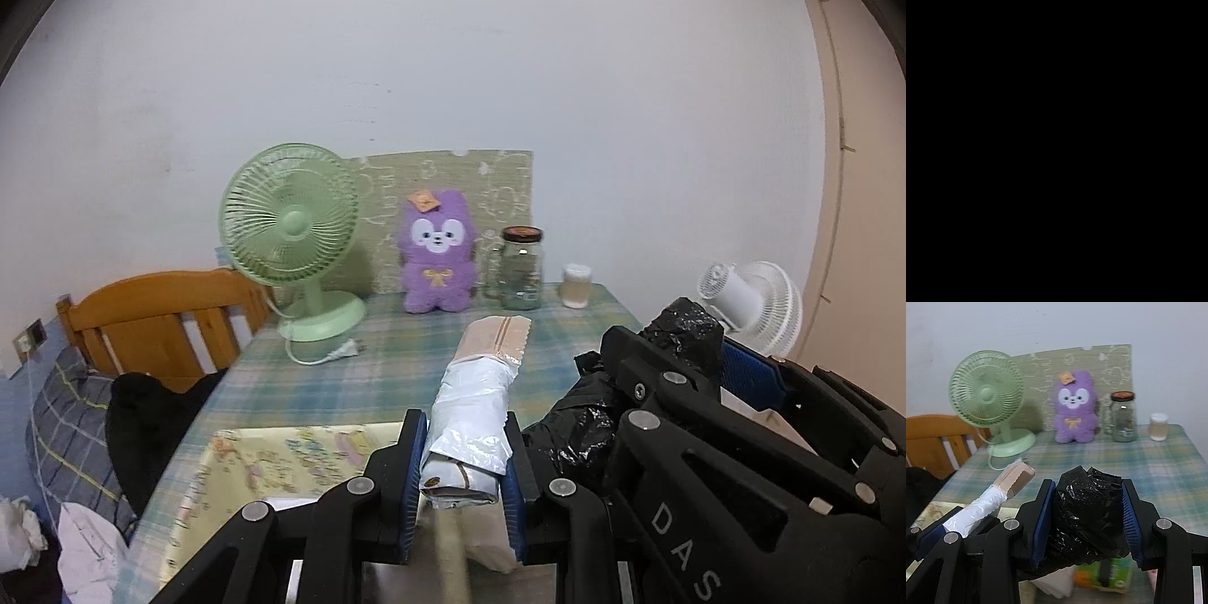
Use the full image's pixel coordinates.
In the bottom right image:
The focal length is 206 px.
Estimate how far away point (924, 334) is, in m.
0.591
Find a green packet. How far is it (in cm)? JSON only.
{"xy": [1112, 574], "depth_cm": 22.6}
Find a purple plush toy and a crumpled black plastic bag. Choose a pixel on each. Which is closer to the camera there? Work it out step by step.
Purple plush toy: pixel (1075, 413), depth ≈ 60.0 cm
Crumpled black plastic bag: pixel (1085, 517), depth ≈ 9.2 cm
Depths: 9.2 < 60.0
Closer to the camera: crumpled black plastic bag
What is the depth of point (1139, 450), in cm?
55.8
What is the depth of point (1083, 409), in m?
0.604
